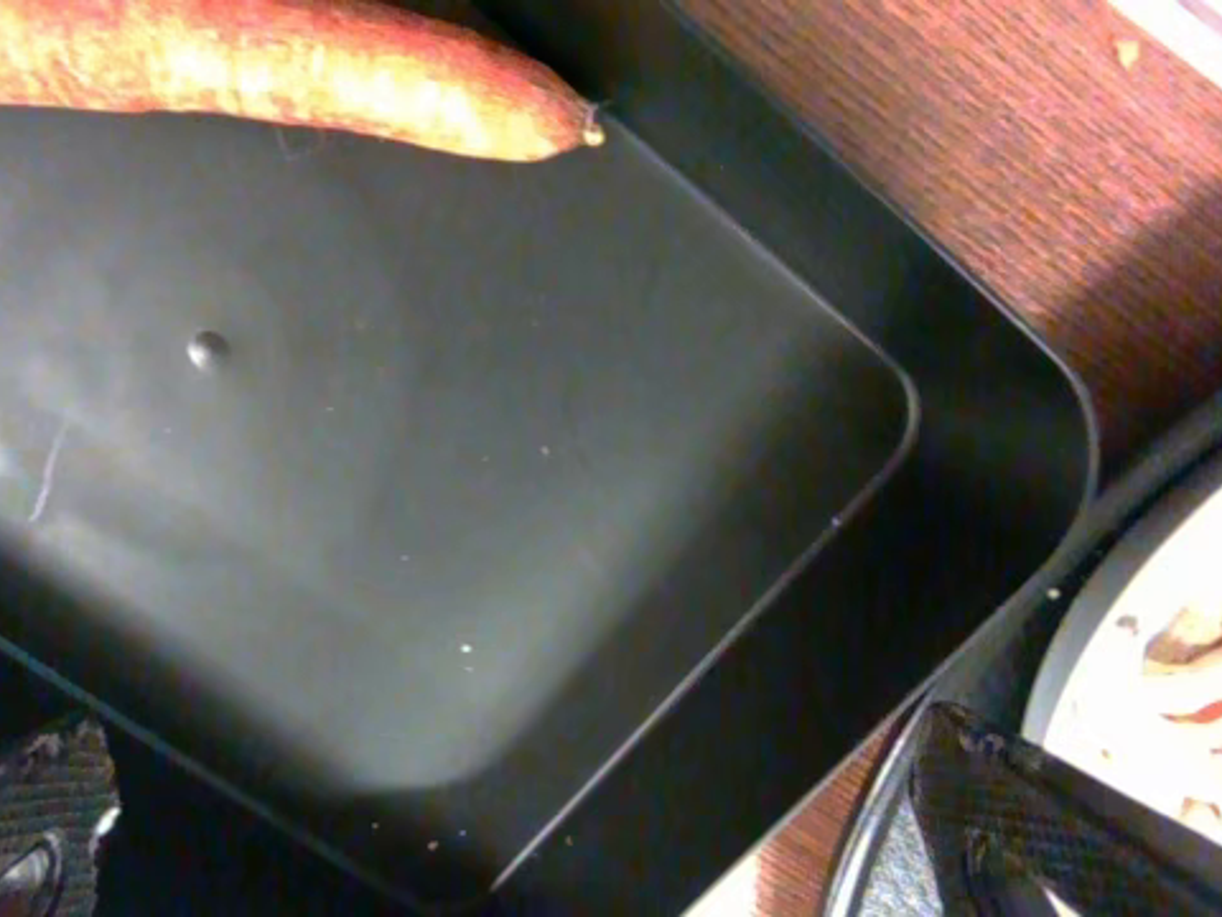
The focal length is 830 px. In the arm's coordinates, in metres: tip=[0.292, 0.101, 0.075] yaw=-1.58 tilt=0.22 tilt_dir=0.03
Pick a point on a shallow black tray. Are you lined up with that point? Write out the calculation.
Shallow black tray: pixel (479, 569)
Where the gripper would land: (517, 526)
Offset right in the picture ≈ -0.008 m
Offset up in the picture ≈ -0.009 m
Picture right, in the arm's axes = (cos(yaw), sin(yaw)) = (cos(-1.58), sin(-1.58)) = (-0.009, -1.000)
Picture up, in the arm's axes = (-sin(yaw), cos(yaw)) = (1.000, -0.009)
Move = offset right · picture right + offset up · picture up = -0.008 · (-0.009, -1.000) + (-0.009) · (1.000, -0.009) = (-0.009, 0.008) m
New position = tip + move = (0.292, 0.101) + (-0.009, 0.008) = (0.283, 0.109) m
Distance to move = √((-0.009)² + 0.008²) = 0.012 m
Lined up (within 0.02 m)? 0.012 < 0.02, so yes
